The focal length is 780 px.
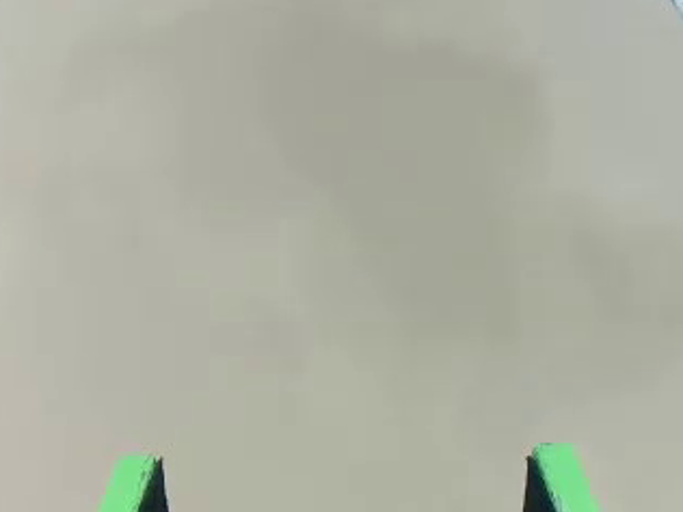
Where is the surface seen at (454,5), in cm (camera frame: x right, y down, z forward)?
(8.9, -19.8, 59.6)

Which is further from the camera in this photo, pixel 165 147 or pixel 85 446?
pixel 165 147

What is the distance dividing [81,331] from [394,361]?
154 mm

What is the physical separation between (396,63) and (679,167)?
0.205m

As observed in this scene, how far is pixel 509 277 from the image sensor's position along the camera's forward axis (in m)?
0.404

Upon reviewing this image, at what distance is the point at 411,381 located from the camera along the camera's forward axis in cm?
35.9

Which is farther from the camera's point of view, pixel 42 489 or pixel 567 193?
pixel 567 193

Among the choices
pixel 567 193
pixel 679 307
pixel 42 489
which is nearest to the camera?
pixel 42 489

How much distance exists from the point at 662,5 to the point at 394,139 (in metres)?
0.323

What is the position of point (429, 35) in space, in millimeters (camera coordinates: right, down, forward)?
(65, -163, 563)

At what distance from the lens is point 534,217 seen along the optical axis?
0.436m

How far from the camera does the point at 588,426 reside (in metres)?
0.343

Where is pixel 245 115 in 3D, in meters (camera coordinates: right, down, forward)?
(-0.061, -0.089, 0.491)

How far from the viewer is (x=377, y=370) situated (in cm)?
36.2

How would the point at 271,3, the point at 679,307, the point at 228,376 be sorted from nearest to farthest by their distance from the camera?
the point at 228,376, the point at 679,307, the point at 271,3

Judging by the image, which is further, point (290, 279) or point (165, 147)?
point (165, 147)

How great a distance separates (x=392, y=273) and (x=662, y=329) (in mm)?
145

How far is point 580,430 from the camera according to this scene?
34.2cm

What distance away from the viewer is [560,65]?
545 mm

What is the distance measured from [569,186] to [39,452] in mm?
326

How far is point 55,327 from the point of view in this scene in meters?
0.374

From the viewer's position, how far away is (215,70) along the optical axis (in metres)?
0.524

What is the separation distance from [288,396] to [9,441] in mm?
130
